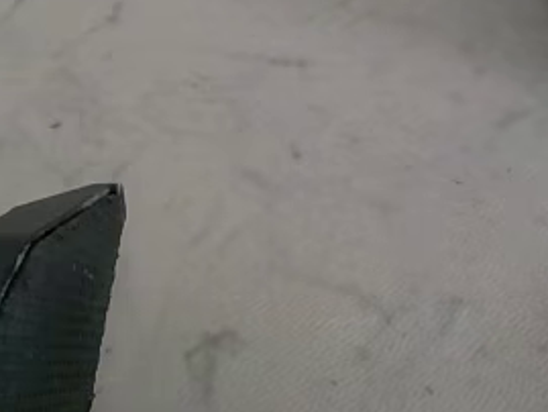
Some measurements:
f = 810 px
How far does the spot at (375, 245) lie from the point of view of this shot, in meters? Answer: 0.133
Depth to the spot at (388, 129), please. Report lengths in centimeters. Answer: 15.7
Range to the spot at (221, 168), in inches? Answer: 5.7
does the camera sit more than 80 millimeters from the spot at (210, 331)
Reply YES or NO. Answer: YES.
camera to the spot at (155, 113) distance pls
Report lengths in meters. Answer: 0.155
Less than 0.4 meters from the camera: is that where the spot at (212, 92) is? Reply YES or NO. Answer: YES.
